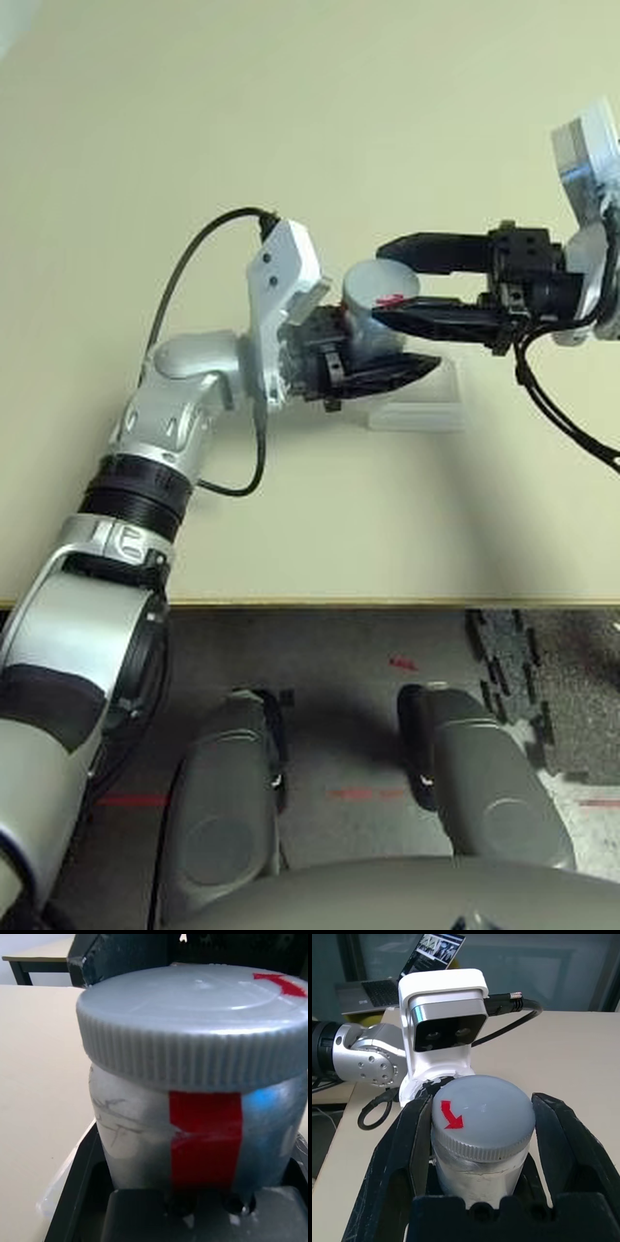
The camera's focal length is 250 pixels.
the silver-grey bottle at (x=134, y=1127) camera range:
6.1 centimeters
distance camera to point (x=98, y=1026):
5.4 centimeters
measured depth of point (x=241, y=1201):
6.1 centimeters
point (x=149, y=1035) range from camera:
4.8 centimeters
range point (x=246, y=1121) to point (x=98, y=1026):
3.9 centimeters
distance camera to point (x=246, y=1121):
5.6 centimeters
lens-to-point (x=147, y=1157) distance:
6.3 centimeters
